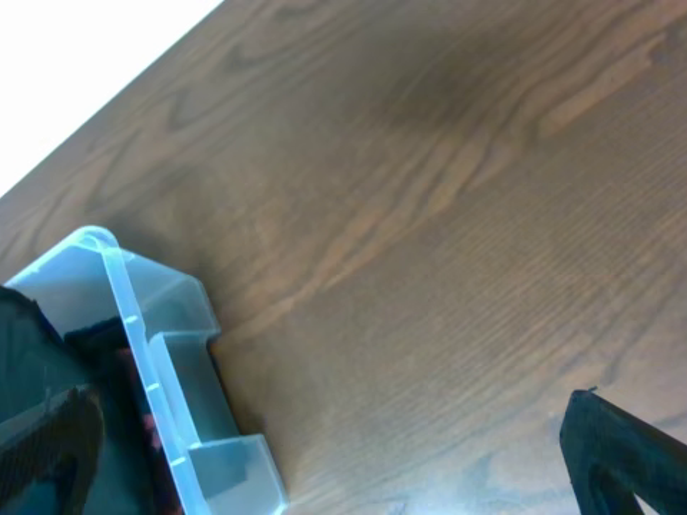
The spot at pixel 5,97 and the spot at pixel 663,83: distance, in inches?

roughly 24 inches

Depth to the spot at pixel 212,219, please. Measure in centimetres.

47 centimetres or so.

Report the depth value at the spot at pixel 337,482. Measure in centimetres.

Around 39 centimetres.

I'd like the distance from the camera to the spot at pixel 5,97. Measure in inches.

Roughly 19 inches from the viewpoint.

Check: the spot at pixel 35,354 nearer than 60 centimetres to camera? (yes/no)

Yes

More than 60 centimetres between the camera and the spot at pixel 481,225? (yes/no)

No

